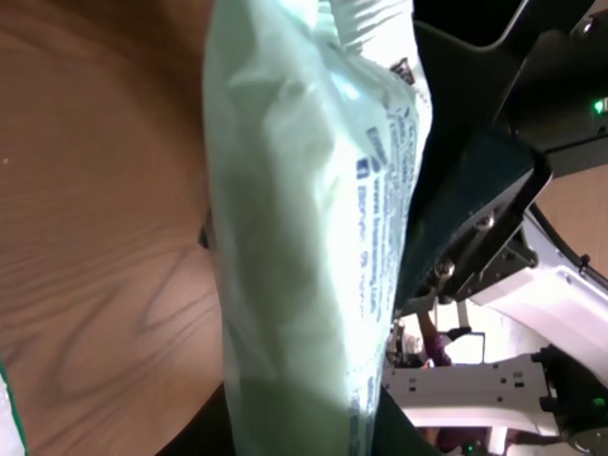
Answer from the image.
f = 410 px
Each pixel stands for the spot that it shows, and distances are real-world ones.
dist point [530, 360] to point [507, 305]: 6.4 inches
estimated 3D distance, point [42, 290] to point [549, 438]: 17.5 inches
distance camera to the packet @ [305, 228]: 2.4 inches
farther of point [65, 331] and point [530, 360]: Point [530, 360]
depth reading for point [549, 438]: 15.0 inches
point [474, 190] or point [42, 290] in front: Point [474, 190]
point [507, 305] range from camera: 11.1 inches
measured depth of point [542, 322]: 11.5 inches
